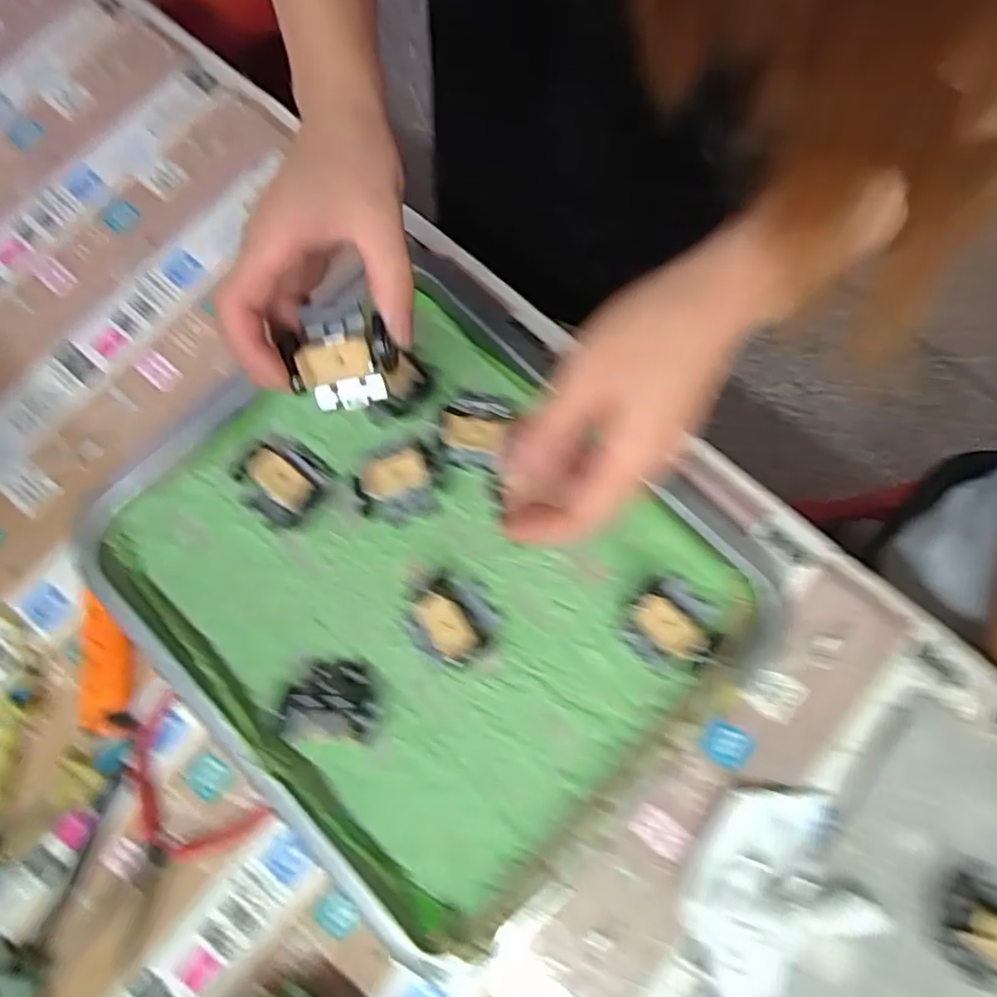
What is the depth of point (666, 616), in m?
0.325
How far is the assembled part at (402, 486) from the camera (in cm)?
35.9
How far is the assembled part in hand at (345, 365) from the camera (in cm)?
28.8
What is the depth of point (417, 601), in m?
0.334
